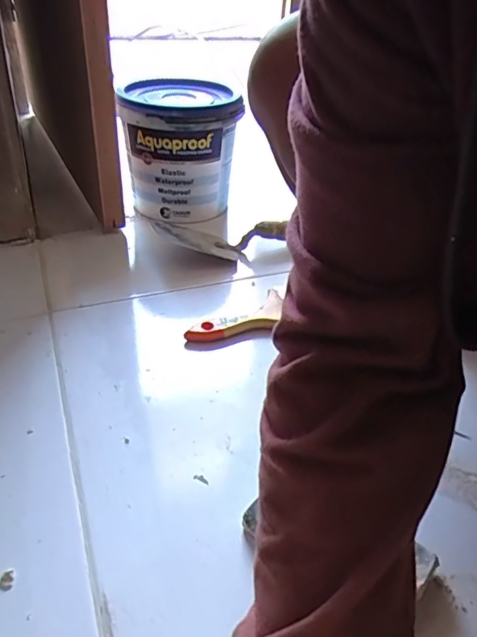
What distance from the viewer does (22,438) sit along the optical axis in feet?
1.535

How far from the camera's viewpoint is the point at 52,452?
0.455m

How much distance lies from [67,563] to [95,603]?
3.9 cm

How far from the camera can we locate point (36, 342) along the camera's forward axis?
0.569m

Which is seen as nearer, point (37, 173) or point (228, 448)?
point (228, 448)

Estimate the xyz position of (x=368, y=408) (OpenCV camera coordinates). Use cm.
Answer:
(6.3, 4.3, 23.9)

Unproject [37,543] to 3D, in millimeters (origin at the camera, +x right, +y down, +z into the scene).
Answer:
(-158, 177, 390)

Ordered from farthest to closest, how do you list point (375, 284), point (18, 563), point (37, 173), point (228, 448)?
point (37, 173) → point (228, 448) → point (18, 563) → point (375, 284)

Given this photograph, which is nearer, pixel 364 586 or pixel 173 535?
pixel 364 586

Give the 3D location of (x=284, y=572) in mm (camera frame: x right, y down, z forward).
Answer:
(22, 120, 235)

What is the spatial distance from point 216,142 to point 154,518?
0.552 metres

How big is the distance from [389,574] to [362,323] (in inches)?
4.51

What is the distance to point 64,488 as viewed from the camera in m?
0.430

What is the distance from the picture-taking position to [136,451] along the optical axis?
1.520ft

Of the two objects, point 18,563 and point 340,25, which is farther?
point 18,563

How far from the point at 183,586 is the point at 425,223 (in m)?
0.316

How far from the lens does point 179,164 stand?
2.487 feet

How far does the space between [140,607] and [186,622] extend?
0.116 ft

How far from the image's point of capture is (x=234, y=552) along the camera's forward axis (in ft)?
1.289

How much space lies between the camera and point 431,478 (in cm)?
23.9

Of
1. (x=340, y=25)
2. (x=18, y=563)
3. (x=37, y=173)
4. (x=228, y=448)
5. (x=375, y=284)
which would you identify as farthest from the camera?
(x=37, y=173)

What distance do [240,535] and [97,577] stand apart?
11.4cm

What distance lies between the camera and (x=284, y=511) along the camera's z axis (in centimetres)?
24.3
